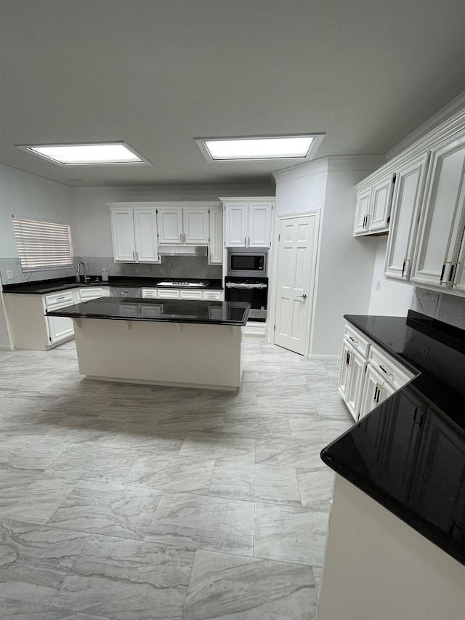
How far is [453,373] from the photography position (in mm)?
1487

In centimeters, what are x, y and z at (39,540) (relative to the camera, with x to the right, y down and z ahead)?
(-105, 125, 138)

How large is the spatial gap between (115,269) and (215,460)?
4662 millimetres

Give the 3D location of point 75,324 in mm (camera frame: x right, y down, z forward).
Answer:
(-1756, 162, 2836)

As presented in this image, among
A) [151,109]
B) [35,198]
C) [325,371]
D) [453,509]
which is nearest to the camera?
[453,509]

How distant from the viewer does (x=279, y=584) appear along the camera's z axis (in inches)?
47.8

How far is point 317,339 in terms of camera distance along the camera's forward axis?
12.3 feet

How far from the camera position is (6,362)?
3.55 metres

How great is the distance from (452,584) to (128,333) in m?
2.82

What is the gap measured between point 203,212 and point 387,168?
2.99m

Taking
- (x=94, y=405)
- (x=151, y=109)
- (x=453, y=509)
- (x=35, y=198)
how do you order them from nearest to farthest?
(x=453, y=509), (x=151, y=109), (x=94, y=405), (x=35, y=198)

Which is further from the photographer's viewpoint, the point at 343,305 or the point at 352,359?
the point at 343,305

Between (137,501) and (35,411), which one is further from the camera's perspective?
(35,411)

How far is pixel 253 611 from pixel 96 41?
3.05 meters

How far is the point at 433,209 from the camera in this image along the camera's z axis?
1.82 m

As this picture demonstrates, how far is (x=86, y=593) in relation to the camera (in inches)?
46.0

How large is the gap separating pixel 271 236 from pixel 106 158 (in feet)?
8.68

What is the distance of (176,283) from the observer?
496cm

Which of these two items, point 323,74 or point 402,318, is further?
point 402,318

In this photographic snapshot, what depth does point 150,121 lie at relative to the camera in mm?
2373

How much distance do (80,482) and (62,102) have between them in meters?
2.95

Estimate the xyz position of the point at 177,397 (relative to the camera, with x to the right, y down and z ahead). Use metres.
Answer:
(-0.59, 0.94, 2.74)

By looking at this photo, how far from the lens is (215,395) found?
2791 millimetres
